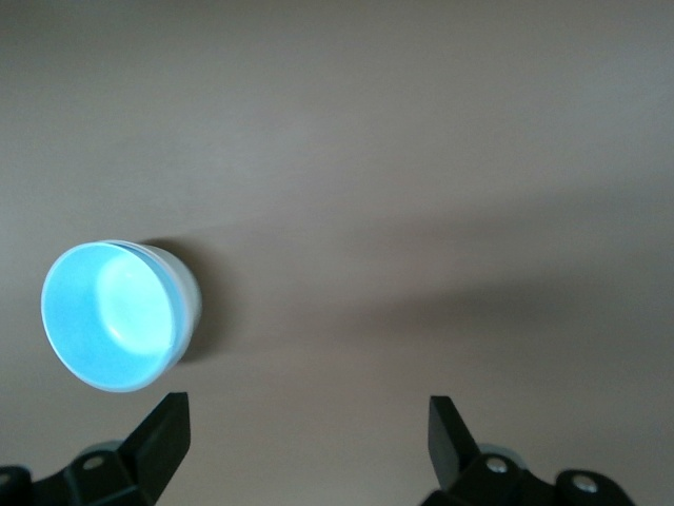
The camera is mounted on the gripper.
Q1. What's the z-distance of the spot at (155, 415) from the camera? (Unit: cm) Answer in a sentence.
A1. Seen from the camera, the spot at (155, 415) lies at a depth of 12.9 cm.

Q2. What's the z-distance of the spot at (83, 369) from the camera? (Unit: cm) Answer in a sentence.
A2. Seen from the camera, the spot at (83, 369) lies at a depth of 31.5 cm.

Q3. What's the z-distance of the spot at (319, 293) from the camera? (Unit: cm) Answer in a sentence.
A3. Seen from the camera, the spot at (319, 293) lies at a depth of 35.9 cm.

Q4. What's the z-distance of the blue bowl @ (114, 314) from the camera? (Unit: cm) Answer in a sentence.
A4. Seen from the camera, the blue bowl @ (114, 314) lies at a depth of 35.2 cm.

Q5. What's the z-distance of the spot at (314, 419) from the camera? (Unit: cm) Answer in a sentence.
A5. Seen from the camera, the spot at (314, 419) lies at a depth of 37.6 cm.

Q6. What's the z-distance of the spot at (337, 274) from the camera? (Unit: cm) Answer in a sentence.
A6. Seen from the camera, the spot at (337, 274) lies at a depth of 35.5 cm.

